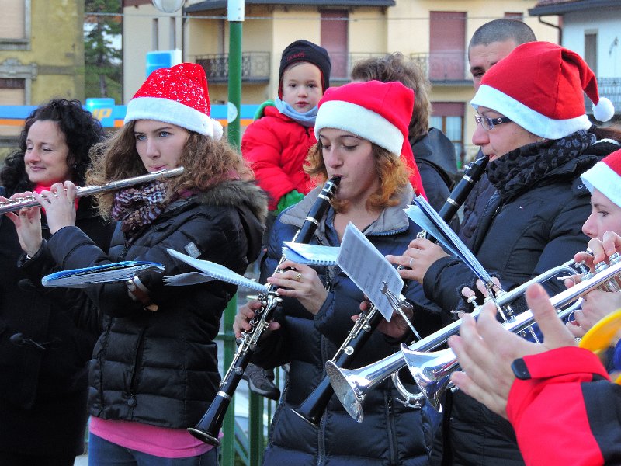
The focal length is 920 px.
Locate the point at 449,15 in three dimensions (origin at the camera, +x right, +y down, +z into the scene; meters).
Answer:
(5.12, -8.01, 33.94)

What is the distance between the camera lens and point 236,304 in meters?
4.97

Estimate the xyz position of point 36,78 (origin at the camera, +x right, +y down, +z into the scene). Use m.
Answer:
(-7.23, -4.09, 24.38)

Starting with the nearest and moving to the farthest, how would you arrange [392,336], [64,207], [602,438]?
1. [602,438]
2. [392,336]
3. [64,207]

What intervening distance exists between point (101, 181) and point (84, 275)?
2.83 ft

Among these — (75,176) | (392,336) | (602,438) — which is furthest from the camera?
(75,176)

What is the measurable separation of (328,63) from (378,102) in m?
1.74

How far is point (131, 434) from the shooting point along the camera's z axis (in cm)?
329

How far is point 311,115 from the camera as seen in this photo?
4.93m

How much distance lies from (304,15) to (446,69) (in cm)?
551

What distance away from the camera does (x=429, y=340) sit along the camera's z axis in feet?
8.17

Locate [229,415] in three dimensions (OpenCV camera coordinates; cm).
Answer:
(-41, 92, 466)

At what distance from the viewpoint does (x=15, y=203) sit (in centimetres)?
373

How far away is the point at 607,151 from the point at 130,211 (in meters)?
1.76

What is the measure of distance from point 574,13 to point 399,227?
31.2 meters

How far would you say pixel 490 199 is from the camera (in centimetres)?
310

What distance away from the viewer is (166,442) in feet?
10.6

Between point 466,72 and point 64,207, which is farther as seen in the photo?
point 466,72

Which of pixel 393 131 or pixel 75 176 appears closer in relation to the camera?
pixel 393 131

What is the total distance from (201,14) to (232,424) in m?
31.8

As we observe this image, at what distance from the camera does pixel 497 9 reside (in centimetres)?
3394

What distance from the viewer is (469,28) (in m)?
33.8

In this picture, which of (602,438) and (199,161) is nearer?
(602,438)
